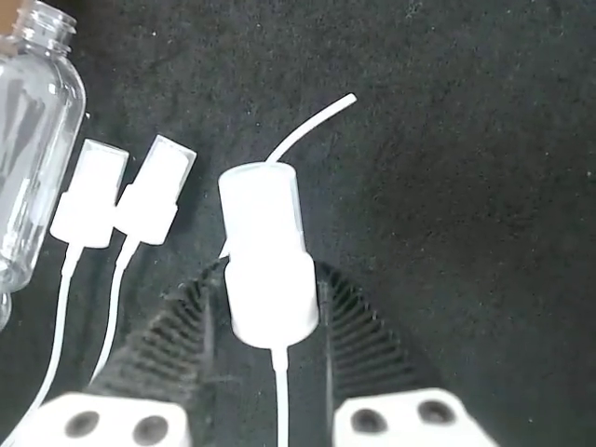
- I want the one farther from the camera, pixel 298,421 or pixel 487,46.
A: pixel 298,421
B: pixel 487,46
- A
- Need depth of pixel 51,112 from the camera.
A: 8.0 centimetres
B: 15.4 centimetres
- B
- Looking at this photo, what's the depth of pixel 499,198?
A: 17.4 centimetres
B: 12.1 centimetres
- A
